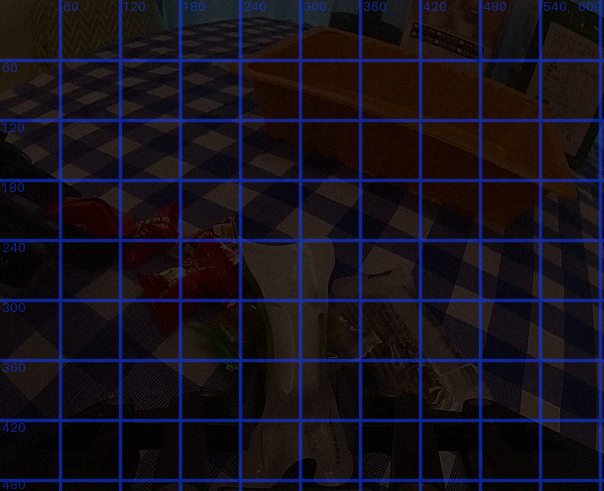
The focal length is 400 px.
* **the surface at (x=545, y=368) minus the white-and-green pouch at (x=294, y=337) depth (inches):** 2.5
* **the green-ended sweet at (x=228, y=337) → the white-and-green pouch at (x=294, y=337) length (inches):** 1.7
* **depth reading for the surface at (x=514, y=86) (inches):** 17.2
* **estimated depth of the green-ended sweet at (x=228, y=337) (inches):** 6.6
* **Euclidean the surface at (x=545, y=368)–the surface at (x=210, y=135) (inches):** 12.0
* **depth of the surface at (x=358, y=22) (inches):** 23.3
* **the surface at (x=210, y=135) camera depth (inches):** 13.1
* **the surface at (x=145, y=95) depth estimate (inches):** 15.1
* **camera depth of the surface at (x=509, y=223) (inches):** 12.2
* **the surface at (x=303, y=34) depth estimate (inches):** 15.6
